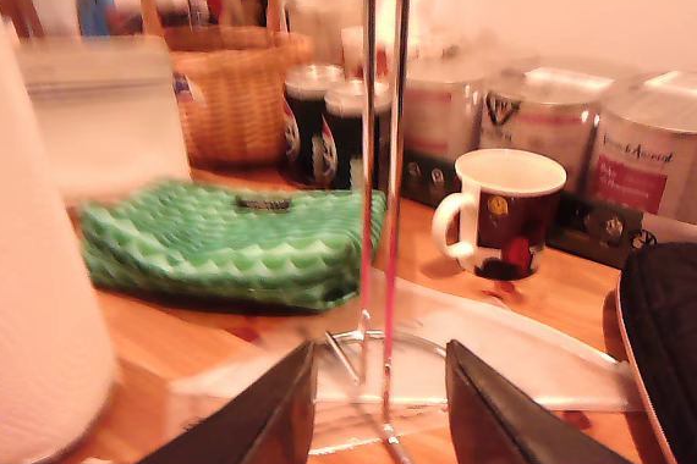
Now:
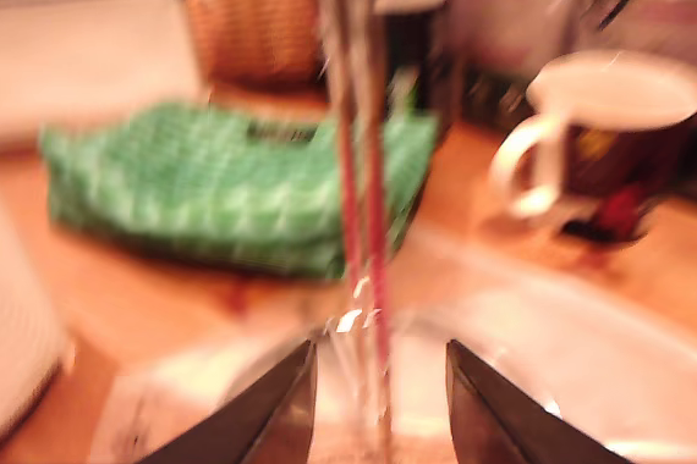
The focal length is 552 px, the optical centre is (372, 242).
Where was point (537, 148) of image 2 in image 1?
[461, 212]
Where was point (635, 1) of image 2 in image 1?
[519, 110]
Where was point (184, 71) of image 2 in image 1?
[176, 158]
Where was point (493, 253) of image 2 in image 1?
[435, 286]
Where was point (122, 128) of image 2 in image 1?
[138, 202]
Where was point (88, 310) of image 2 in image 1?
[134, 342]
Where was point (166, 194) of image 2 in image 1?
[190, 250]
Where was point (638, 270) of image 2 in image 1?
[535, 292]
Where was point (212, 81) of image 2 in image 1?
[190, 165]
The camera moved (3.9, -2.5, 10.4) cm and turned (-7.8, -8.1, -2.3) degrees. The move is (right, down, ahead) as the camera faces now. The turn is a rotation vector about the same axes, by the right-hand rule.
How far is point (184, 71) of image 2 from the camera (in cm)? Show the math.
Same point in image 1: (176, 158)
Lens distortion: small
With the camera's turn undone = (176, 158) rotated by (7.8, 8.1, 2.3) degrees = (261, 77)
Shift in x = 261 - 184 = 77 px
Pixels from centre = 261 - 372 = -111 px
Depth = (focal length * move right - pixels from centre * move ahead) / shift = (552 * 3.9 - (-111) * 10.4) / 77 = (2152.8 - (-1154.4)) / 77 = 3307.2 / 77 = 43.0 cm
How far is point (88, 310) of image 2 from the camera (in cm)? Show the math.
Same point in image 1: (134, 342)
Lens distortion: small
With the camera's turn undone = (134, 342) rotated by (7.8, 8.1, 2.3) degrees = (222, 255)
Shift in x = 222 - 88 = 134 px
Pixels from centre = 222 - 372 = -150 px
Depth = (focal length * move right - pixels from centre * move ahead) / shift = (552 * 3.9 - (-150) * 10.4) / 134 = (2152.8 - (-1560)) / 134 = 3712.8 / 134 = 27.7 cm
